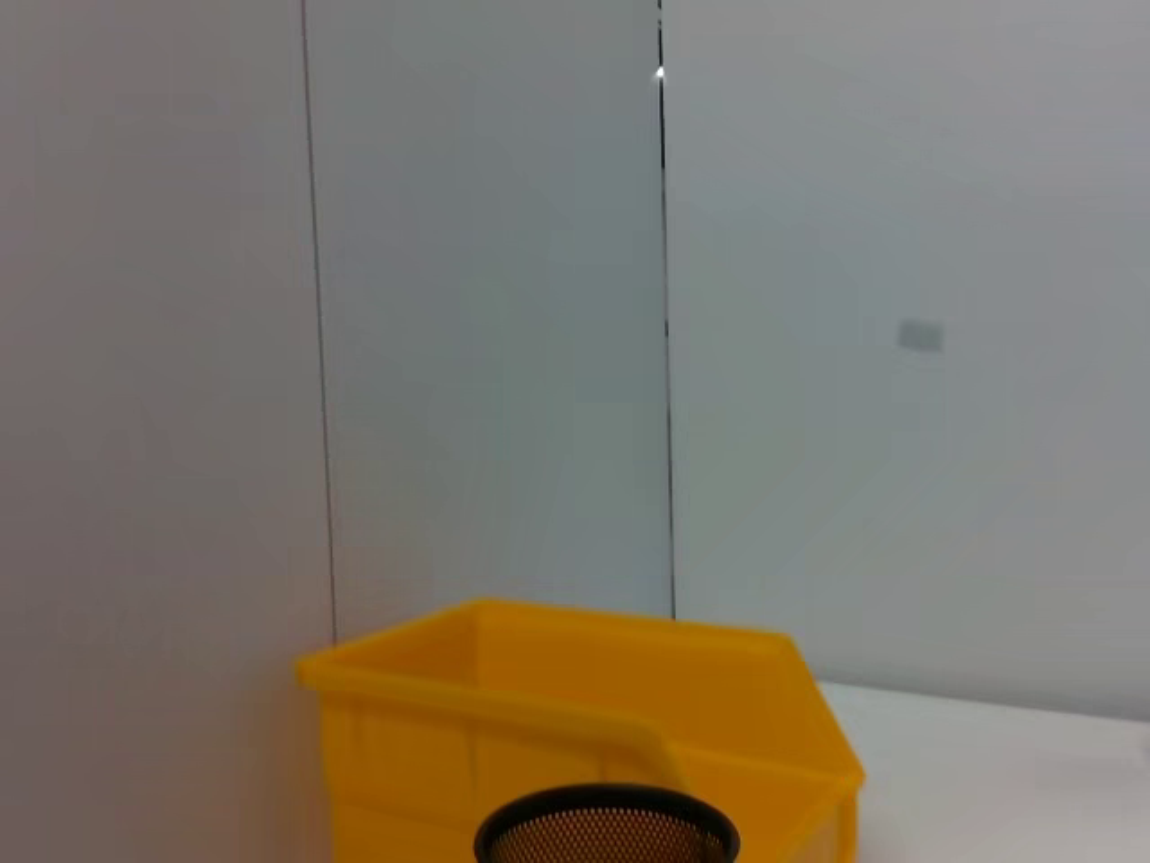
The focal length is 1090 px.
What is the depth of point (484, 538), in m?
0.662
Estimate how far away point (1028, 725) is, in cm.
72.8
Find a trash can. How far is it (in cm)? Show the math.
Position in the image: (608, 833)
Edge pixels: (484, 823), (732, 823)
Size in pixels = 732 - 484 = 248 px
Actual size: about 8.0 cm
Distance from the camera = focal length * actual size / size in pixels = 1090 * 8.0 / 248 = 35.2 cm
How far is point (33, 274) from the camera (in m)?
0.402
